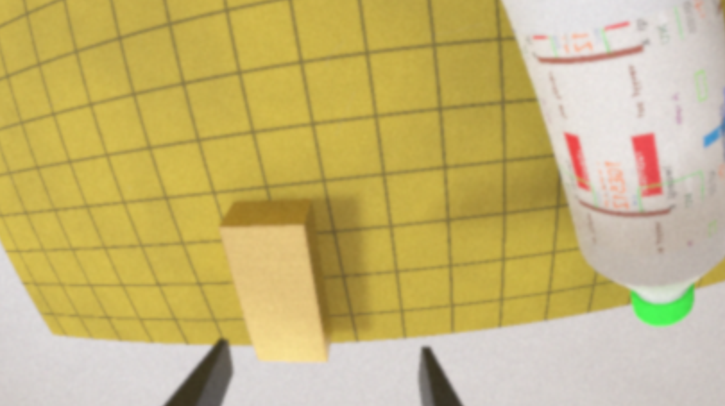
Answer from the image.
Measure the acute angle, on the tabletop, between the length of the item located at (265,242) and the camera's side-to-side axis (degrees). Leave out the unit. 86
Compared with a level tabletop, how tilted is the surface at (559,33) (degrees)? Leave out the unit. 55
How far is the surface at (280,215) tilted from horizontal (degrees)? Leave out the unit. 90
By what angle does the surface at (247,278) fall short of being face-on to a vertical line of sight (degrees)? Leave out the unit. 0
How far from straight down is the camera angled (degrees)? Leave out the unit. 29
